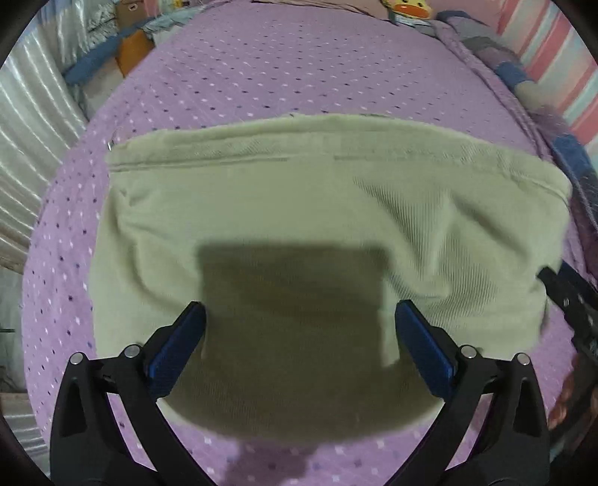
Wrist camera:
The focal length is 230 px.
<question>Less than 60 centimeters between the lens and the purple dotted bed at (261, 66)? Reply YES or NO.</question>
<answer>YES</answer>
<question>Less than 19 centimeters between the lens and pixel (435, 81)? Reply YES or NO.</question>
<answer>NO</answer>
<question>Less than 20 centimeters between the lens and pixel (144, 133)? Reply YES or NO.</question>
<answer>NO</answer>
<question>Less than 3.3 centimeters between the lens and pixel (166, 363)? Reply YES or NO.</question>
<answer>NO</answer>
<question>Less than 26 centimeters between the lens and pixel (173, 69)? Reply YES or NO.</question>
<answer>NO</answer>
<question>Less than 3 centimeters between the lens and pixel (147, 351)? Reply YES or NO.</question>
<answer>NO</answer>
